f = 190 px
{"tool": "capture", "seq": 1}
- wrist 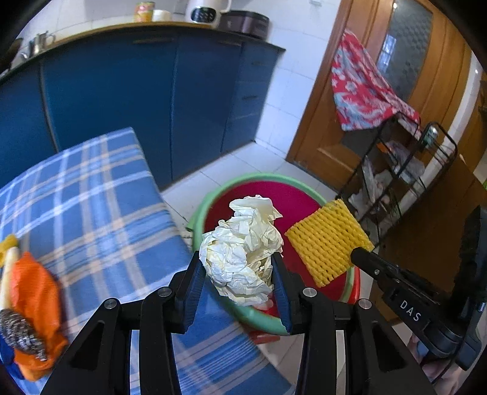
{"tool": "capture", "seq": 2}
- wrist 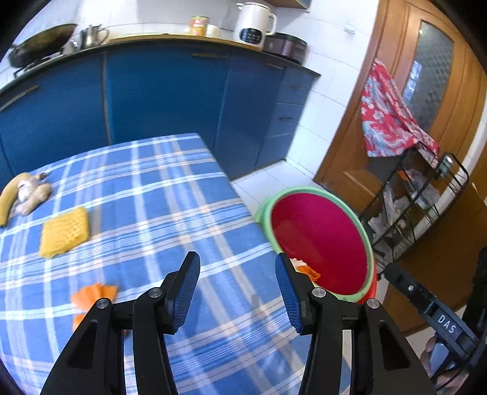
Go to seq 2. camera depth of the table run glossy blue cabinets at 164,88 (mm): 494
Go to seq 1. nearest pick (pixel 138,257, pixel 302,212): pixel 138,257
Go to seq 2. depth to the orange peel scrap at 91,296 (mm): 126
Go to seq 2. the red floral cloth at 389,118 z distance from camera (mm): 731
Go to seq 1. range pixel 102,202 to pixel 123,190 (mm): 32
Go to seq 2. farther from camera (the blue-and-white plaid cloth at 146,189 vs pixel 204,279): blue-and-white plaid cloth at 146,189
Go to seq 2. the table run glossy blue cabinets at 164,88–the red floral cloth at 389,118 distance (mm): 1143
